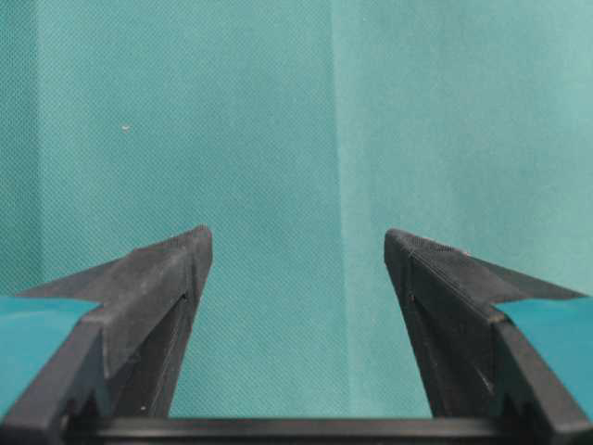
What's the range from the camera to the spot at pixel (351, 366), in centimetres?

23.7 centimetres.

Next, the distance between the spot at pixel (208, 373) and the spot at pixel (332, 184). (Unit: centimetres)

9.0 centimetres.

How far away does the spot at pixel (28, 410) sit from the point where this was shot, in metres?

0.077 metres.

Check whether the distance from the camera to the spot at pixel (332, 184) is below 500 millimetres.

Yep.

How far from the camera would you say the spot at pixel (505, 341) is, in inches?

3.5 inches.

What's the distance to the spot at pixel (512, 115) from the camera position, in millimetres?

249 millimetres.

